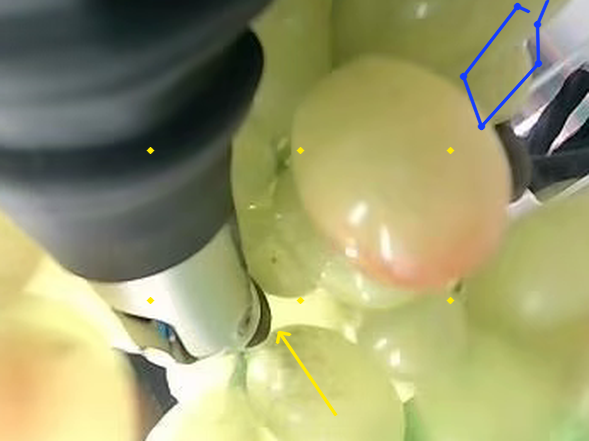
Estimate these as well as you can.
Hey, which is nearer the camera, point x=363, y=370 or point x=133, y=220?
point x=133, y=220

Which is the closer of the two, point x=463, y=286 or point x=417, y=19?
point x=417, y=19

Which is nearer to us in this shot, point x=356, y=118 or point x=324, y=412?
point x=356, y=118

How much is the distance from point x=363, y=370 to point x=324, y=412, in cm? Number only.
1

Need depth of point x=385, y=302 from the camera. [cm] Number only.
9

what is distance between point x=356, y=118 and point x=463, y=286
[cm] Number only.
5

